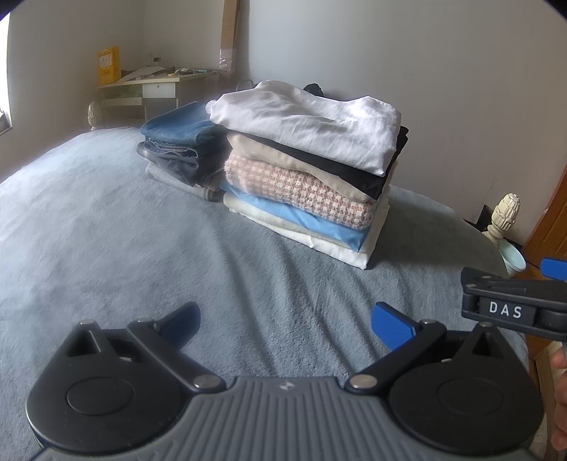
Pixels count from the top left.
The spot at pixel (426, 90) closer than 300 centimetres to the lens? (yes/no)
Yes.
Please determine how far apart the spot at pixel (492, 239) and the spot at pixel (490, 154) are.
104.7 centimetres.
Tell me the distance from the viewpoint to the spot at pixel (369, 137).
33.9 centimetres.
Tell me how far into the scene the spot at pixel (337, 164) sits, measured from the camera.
33.0 centimetres.
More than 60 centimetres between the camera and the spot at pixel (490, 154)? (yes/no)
Yes.
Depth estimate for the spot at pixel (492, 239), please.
67.8 centimetres.
